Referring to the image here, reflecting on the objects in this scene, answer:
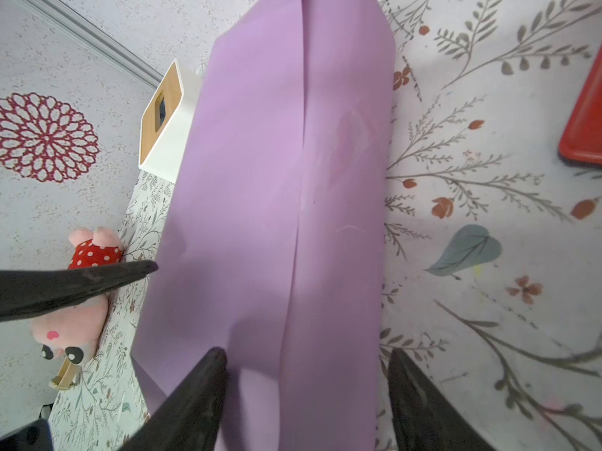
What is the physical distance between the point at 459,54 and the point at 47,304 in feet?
0.873

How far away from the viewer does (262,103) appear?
122 mm

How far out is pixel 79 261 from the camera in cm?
44.2

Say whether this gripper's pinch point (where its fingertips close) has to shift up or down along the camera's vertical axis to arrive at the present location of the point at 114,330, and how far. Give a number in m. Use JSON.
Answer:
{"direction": "down", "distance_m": 0.105}

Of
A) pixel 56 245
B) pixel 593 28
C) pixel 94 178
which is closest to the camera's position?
pixel 593 28

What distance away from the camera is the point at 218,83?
0.156 m

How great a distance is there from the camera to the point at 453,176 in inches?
5.40

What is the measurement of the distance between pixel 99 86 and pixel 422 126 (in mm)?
754

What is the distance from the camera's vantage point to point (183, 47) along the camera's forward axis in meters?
0.569

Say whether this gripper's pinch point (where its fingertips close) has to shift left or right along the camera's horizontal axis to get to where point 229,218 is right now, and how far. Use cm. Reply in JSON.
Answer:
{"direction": "left", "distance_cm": 3.6}

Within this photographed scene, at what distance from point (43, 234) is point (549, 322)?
2.551 feet

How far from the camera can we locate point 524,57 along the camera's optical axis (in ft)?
0.427

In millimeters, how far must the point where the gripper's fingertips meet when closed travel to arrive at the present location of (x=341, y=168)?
72

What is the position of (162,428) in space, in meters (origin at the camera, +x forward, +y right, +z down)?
(0.062, -0.033, 0.045)

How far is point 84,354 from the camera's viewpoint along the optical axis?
416 mm

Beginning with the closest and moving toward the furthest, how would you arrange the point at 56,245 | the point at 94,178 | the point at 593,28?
1. the point at 593,28
2. the point at 56,245
3. the point at 94,178

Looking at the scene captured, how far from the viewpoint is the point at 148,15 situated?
0.515 metres

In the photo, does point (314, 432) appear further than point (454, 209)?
No

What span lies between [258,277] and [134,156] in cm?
71.9

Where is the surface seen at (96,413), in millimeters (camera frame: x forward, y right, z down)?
(360, -281, 242)

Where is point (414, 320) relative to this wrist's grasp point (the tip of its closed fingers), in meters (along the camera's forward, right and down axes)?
(0.034, 0.056, -0.003)

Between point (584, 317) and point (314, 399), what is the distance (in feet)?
0.343

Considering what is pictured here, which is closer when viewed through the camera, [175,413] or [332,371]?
[175,413]

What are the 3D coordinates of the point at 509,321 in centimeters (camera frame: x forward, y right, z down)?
(10.6, 8.9, 3.8)

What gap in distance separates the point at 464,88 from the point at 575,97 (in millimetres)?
51

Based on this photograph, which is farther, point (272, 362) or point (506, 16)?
point (506, 16)

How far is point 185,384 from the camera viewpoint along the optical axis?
0.076 metres
